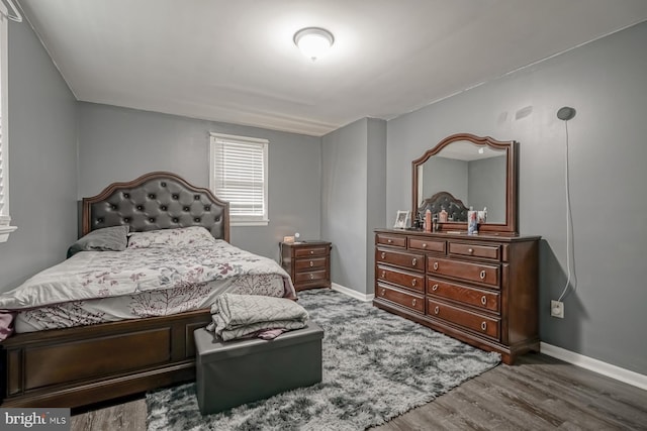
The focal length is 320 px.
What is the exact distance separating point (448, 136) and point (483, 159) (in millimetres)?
496

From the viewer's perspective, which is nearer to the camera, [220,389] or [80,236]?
[220,389]

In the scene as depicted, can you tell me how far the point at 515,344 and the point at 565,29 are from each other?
2194mm

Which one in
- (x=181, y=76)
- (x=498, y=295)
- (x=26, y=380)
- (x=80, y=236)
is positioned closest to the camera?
(x=26, y=380)

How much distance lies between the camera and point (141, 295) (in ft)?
6.06

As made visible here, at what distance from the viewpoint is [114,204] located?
11.8 feet

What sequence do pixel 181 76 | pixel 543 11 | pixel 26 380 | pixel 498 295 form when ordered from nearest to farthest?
pixel 26 380 → pixel 543 11 → pixel 498 295 → pixel 181 76

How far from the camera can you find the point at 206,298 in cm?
203

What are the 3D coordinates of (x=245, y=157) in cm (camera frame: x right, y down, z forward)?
(-108, -79, 436)

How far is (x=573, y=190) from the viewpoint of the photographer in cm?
233

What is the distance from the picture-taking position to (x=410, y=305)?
10.3 ft

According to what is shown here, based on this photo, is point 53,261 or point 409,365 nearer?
point 409,365

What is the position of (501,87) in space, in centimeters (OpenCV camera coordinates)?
(157, -113, 279)

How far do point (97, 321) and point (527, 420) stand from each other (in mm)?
2359

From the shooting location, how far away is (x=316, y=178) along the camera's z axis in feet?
16.1

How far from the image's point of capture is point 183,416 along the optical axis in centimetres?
165

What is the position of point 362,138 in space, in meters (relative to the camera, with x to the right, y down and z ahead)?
(0.50, -0.99, 4.06)

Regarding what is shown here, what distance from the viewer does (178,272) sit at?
6.50 feet

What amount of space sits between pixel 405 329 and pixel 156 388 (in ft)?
6.67

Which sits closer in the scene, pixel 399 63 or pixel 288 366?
pixel 288 366

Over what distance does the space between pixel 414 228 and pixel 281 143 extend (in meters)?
2.30

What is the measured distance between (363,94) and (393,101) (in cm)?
41

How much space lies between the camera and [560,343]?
2381mm
